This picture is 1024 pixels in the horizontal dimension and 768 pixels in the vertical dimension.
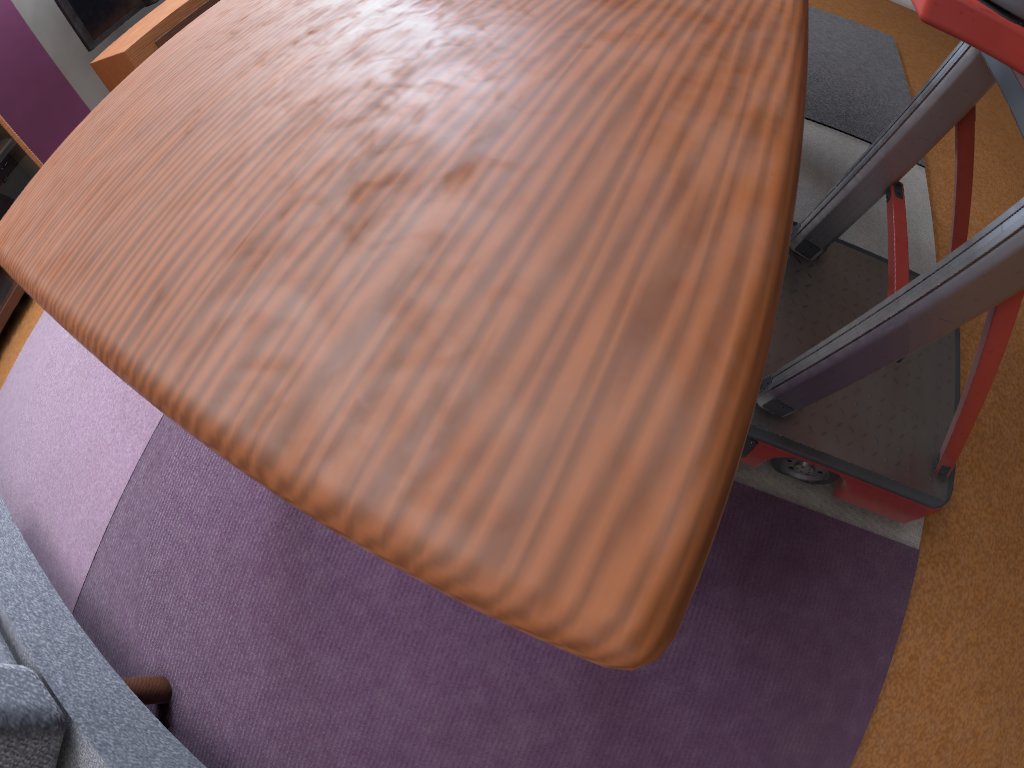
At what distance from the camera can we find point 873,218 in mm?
1155

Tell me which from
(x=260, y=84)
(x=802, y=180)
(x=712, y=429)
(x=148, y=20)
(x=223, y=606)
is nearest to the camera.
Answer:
(x=712, y=429)

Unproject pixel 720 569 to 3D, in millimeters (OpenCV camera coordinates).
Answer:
(394, 350, 858)

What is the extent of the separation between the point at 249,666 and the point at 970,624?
160.4cm

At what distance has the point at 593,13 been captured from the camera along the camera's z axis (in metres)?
0.323

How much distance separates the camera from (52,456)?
119.4 cm

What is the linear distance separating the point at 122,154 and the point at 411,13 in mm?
312

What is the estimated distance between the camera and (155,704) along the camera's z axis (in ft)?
2.773

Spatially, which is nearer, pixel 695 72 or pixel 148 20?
pixel 695 72

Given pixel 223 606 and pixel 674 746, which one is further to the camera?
pixel 223 606

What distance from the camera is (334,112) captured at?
0.302m

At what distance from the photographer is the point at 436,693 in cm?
82.8

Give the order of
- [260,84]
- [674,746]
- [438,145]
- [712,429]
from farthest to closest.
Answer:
[674,746] → [260,84] → [438,145] → [712,429]

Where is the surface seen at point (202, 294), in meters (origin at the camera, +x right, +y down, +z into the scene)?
(-0.174, -0.050, 0.245)

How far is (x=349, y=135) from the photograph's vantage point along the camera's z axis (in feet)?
0.935

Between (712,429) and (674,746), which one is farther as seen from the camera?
(674,746)

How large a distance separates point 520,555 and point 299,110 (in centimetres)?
33.8

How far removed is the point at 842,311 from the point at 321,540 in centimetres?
117.7

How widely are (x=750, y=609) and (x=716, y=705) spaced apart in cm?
19.4

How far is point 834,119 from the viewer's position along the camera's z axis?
1.338 m

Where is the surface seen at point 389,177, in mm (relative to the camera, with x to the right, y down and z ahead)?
(-68, -114, 259)

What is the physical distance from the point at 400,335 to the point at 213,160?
9.69 inches

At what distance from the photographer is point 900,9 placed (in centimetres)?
181.6
